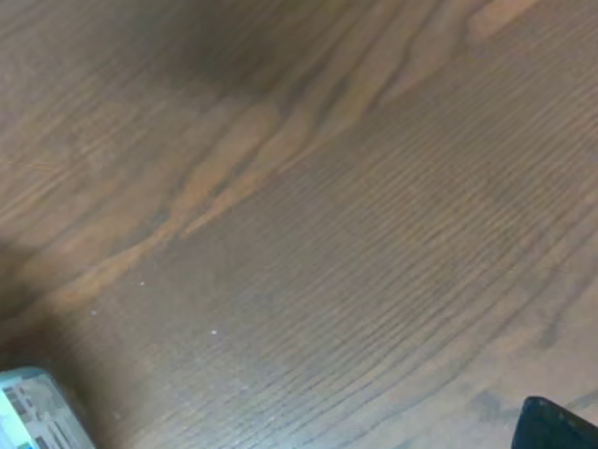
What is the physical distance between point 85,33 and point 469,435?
0.362 m

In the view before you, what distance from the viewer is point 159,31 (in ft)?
1.167

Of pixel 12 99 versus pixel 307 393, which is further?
pixel 12 99

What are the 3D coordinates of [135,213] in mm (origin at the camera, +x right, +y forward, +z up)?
(-108, 340, 7)

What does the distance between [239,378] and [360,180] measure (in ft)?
0.481

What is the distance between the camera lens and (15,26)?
14.11 inches

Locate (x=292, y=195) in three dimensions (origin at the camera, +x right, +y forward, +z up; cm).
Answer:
(-0.5, 33.9, 1.8)

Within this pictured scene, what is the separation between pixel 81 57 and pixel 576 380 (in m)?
0.378

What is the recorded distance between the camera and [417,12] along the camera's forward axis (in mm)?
354

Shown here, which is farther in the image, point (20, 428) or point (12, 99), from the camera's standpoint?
point (12, 99)

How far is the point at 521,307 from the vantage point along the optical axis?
328 mm

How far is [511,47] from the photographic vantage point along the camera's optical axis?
349 millimetres

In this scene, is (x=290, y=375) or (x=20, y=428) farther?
(x=290, y=375)

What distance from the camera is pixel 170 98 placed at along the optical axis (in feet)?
1.146

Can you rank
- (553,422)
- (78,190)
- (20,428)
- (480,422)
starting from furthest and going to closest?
(78,190) → (480,422) → (20,428) → (553,422)

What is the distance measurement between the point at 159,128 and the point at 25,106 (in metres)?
0.098

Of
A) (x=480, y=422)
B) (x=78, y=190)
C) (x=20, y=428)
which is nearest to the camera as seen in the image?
(x=20, y=428)

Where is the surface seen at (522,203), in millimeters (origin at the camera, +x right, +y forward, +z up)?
(136, 336, 13)

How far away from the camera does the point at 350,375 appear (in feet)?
1.064

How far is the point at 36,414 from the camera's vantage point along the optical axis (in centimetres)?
27.5

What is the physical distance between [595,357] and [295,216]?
0.197 meters

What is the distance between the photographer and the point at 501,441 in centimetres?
31.8

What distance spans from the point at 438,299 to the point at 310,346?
84 millimetres
